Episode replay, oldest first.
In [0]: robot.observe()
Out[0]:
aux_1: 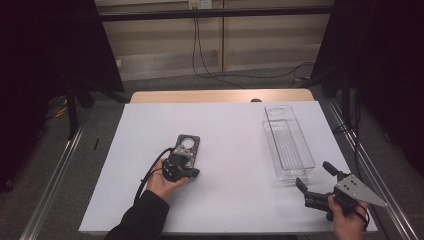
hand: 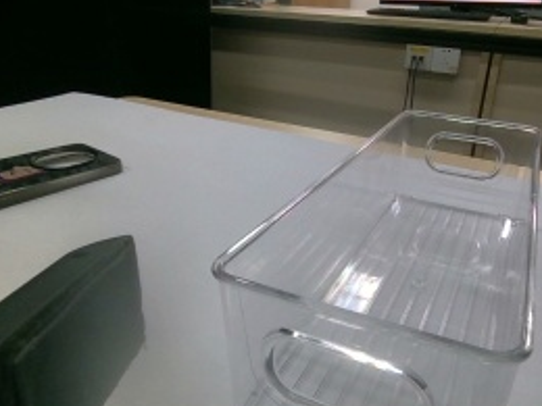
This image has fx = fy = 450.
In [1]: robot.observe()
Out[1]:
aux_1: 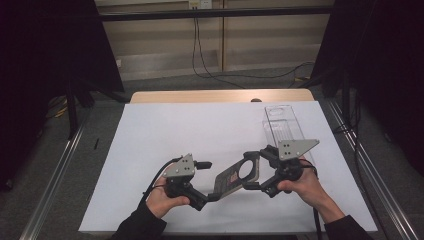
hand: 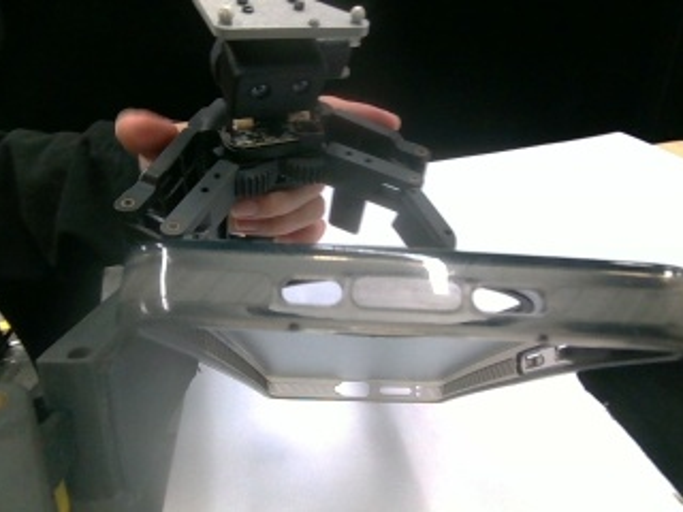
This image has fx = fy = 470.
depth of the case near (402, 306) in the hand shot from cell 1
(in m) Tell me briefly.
Depth: 0.057 m.
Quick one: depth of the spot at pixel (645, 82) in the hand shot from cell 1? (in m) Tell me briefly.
I'd say 1.273 m.
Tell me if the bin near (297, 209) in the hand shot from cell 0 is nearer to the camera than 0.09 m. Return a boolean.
false
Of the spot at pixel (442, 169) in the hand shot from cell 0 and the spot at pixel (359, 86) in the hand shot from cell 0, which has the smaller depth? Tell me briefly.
The spot at pixel (442, 169) in the hand shot from cell 0 is the nearer one.
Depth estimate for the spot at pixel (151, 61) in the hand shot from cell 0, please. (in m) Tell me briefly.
Roughly 1.570 m.
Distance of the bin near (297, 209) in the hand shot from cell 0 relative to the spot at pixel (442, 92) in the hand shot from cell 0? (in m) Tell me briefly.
Roughly 1.407 m in a straight line.
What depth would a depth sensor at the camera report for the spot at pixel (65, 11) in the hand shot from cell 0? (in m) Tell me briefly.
It's about 1.411 m away.
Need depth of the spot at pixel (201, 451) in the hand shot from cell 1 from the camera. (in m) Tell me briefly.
Its depth is about 0.257 m.
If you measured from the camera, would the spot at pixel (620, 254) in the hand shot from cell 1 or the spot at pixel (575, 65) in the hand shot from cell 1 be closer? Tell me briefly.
I'd say the spot at pixel (620, 254) in the hand shot from cell 1.
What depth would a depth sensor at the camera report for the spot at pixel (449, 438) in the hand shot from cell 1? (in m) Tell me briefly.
That's 0.244 m.
